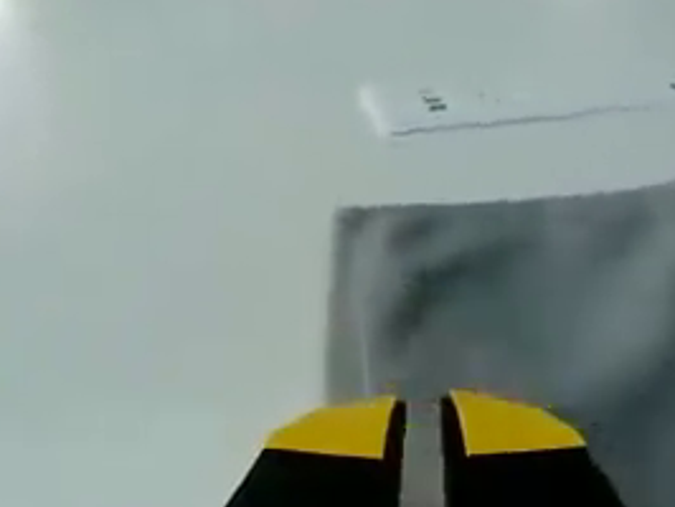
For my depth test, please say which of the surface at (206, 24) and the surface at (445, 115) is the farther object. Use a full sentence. From the camera's viewpoint, the farther of the surface at (206, 24) and the surface at (445, 115) is the surface at (206, 24).
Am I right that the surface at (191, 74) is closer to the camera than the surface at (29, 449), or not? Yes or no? No
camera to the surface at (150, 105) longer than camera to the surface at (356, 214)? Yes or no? Yes
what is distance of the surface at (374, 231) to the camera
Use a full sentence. The camera's distance to the surface at (374, 231) comes out to 24.0 centimetres.
